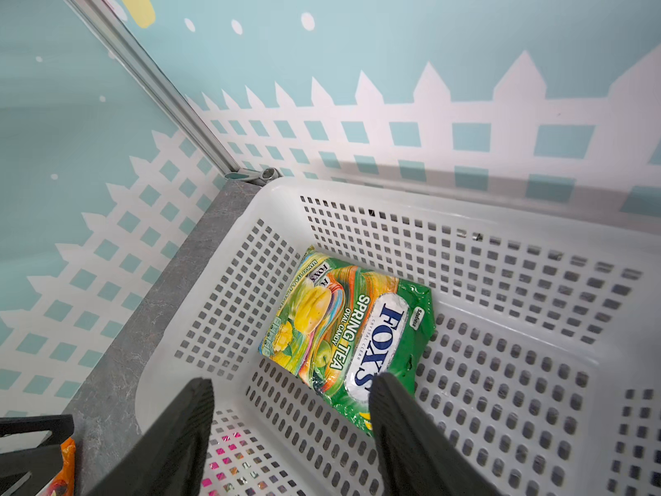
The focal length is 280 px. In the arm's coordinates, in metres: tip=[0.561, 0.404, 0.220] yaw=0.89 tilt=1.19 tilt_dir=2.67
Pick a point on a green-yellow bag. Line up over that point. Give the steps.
Green-yellow bag: pixel (347, 335)
Going straight down, the gripper lands at: (400, 449)
Offset right in the image ≈ -0.026 m
Offset up in the image ≈ 0.086 m
Image right, in the arm's axes = (cos(yaw), sin(yaw)) = (cos(0.89), sin(0.89)) = (0.629, 0.777)
Image up, in the arm's axes = (-sin(yaw), cos(yaw)) = (-0.777, 0.629)
Move = offset right * image right + offset up * image up = -0.026 * (0.629, 0.777) + 0.086 * (-0.777, 0.629) = (-0.083, 0.034) m
New position = tip + move = (0.561, 0.404) + (-0.083, 0.034) = (0.478, 0.438) m
Length of the move = sqrt((-0.083)^2 + 0.034^2) = 0.090 m
Lined up before moving (within 0.02 m)? 0.090 >= 0.02, so no
